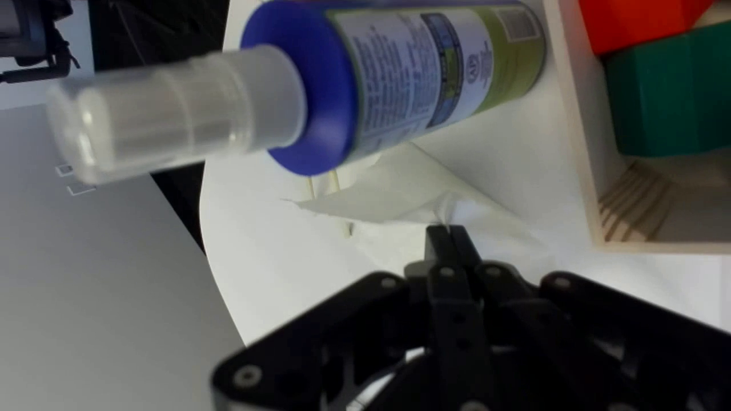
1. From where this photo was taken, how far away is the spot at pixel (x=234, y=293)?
1.8 ft.
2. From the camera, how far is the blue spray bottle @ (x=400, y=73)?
0.4 ft.
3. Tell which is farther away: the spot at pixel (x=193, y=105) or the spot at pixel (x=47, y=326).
The spot at pixel (x=47, y=326).
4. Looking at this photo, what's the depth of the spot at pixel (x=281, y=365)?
0.3 ft.
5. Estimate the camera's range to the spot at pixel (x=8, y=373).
6.4 ft.
